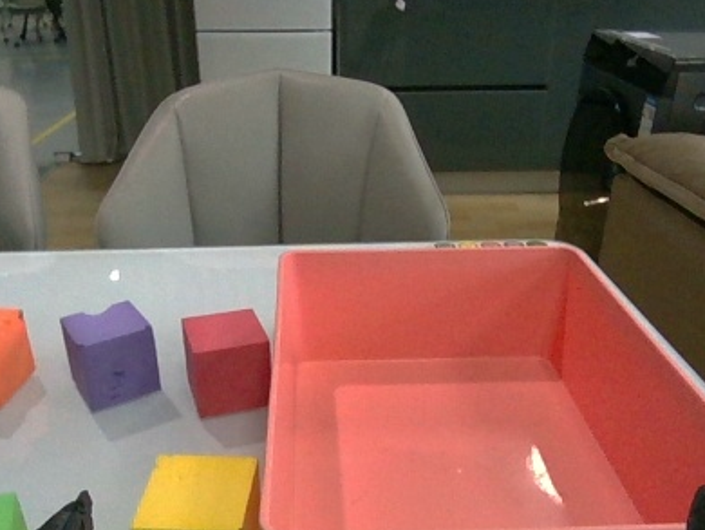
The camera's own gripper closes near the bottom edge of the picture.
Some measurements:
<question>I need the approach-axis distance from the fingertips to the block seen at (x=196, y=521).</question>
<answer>20.8cm</answer>
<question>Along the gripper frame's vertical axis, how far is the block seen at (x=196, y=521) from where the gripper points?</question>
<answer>Down 20.0cm</answer>
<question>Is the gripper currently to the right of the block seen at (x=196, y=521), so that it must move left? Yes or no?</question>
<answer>Yes</answer>
